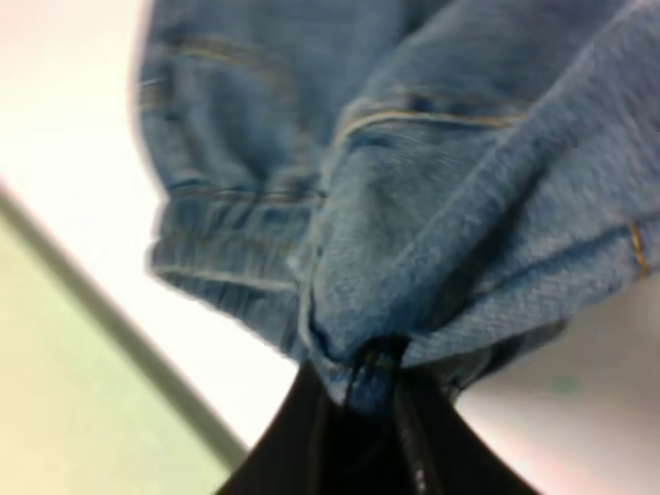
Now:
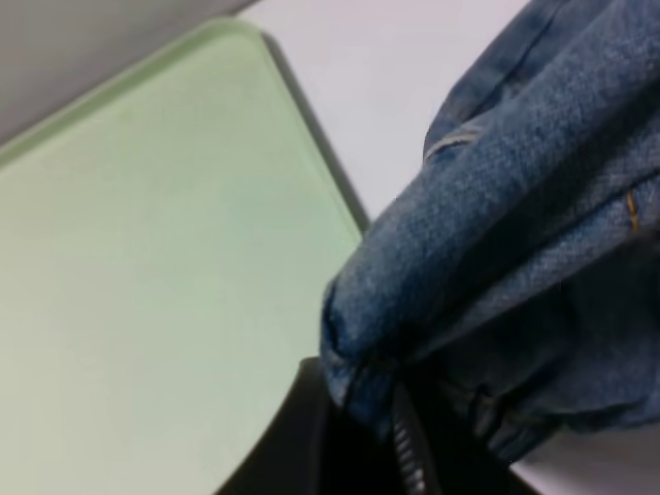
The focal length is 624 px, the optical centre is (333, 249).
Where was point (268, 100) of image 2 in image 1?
out of view
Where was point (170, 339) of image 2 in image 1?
out of view
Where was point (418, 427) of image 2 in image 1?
on the gripper
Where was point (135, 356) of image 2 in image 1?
out of view
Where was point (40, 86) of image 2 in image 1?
out of view
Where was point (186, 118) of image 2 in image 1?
out of view
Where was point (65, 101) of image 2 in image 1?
out of view
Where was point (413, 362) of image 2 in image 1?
on the gripper
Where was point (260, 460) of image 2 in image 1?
on the gripper
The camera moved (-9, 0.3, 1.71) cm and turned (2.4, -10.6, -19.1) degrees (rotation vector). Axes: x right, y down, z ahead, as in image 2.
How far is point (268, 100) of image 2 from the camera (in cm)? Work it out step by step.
Match in image 1: out of view, so can't triangulate
Estimated depth: about 41.3 cm
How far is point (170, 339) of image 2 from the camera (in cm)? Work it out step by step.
Match in image 1: out of view, so can't triangulate
Estimated depth: about 35.7 cm
